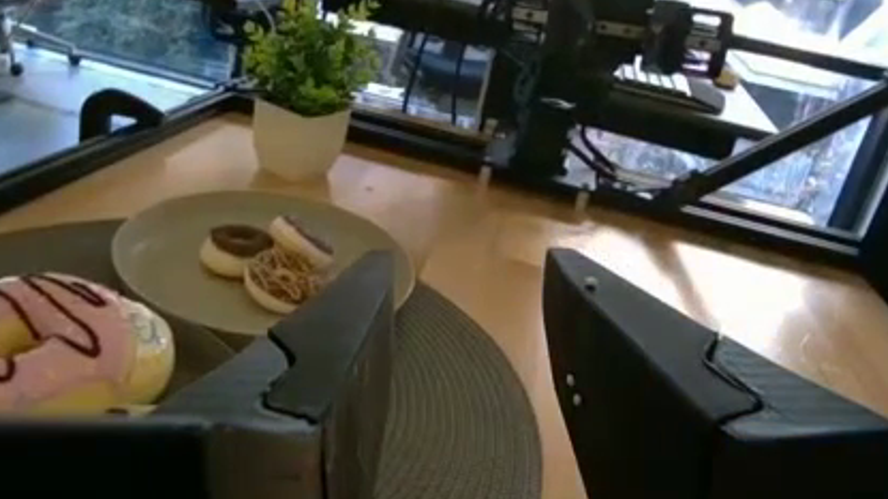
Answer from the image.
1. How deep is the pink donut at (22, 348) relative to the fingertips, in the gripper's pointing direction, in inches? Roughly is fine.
5 in.
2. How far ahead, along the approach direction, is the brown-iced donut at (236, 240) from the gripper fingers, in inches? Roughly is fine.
13 in.
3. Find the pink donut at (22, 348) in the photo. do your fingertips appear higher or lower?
Higher.
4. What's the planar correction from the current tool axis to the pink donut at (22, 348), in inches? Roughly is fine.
Left: 6 in / down: 4 in.
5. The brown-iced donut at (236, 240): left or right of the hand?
Left.
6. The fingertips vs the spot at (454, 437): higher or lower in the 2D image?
Higher.
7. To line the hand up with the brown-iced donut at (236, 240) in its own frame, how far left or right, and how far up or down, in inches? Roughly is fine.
Left: 5 in / down: 6 in.
